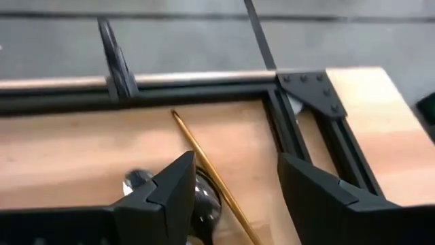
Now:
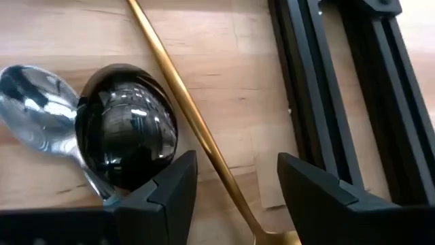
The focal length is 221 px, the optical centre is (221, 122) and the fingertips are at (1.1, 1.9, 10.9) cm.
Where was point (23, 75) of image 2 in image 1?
[139, 173]
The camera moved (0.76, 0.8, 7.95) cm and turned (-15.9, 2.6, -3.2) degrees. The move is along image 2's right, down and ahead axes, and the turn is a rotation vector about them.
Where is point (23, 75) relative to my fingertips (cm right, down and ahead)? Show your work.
Match in image 1: (139, 173)
Lens distortion: small
With the camera's turn undone = (139, 173) rotated by (15.9, -2.6, 3.2) degrees = (128, 106)
Parallax in x = 128 − 23 = 105 px
Pixels from centre = 128 − 221 = -93 px
Depth = (focal length × move right − pixels from centre × move ahead) / parallax = (221 × 0.76 − (-93) × 7.95) / 105 = (167.96 − (-739.35)) / 105 = 907.31 / 105 = 8.6 cm
Right of the camera ≈ -7.9 cm
Down from the camera ≈ -1.9 cm
From the fingertips = (right, down, depth) − fingertips = (-7.9, -1.9, 8.6) − (1.1, 1.9, 10.9) = (-9.0, -3.8, -2.3) cm
Would closing now pinch that exact spot? no
